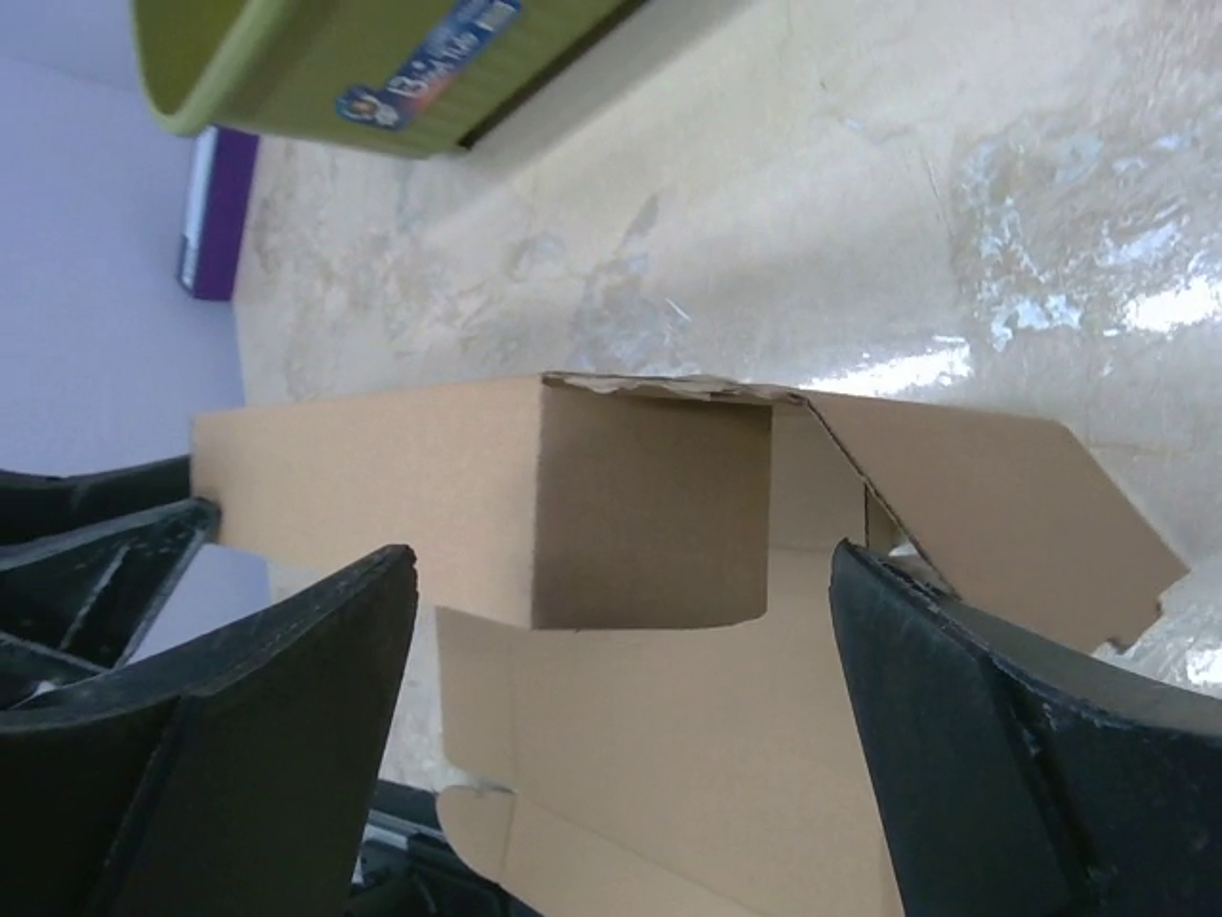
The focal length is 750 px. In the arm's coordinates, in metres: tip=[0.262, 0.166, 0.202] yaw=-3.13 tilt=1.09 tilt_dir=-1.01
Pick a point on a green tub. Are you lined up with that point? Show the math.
Green tub: pixel (405, 77)
Where the gripper would land if it went straight down: (764, 540)
Gap right in the picture ≈ -0.239 m
Gap up in the picture ≈ 0.210 m
Picture right, in the arm's axes = (cos(yaw), sin(yaw)) = (cos(-3.13), sin(-3.13)) = (-1.000, -0.012)
Picture up, in the arm's axes = (-sin(yaw), cos(yaw)) = (0.012, -1.000)
Move = gap right × picture right + gap up × picture up = -0.239 × (-1.000, -0.012) + 0.210 × (0.012, -1.000) = (0.242, -0.207) m
Goal = tip + move = (0.262, 0.166) + (0.242, -0.207) = (0.504, -0.041) m
Distance to move = √(0.242² + (-0.207)²) = 0.318 m
Lined up (within 0.02 m)? 0.318 ≥ 0.02, so no
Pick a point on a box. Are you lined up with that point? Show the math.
Box: pixel (625, 539)
Where the gripper would land if it went straight down: (764, 540)
Gap right in the picture ≈ -0.017 m
Gap up in the picture ≈ 0.001 m
Picture right, in the arm's axes = (cos(yaw), sin(yaw)) = (cos(-3.13), sin(-3.13)) = (-1.000, -0.012)
Picture up, in the arm's axes = (-sin(yaw), cos(yaw)) = (0.012, -1.000)
Move = gap right × picture right + gap up × picture up = -0.017 × (-1.000, -0.012) + 0.001 × (0.012, -1.000) = (0.017, -0.001) m
Goal = tip + move = (0.262, 0.166) + (0.017, -0.001) = (0.279, 0.165) m
Distance to move = √(0.017² + (-0.001)²) = 0.017 m
Lined up (within 0.02 m)? 0.017 < 0.02, so yes
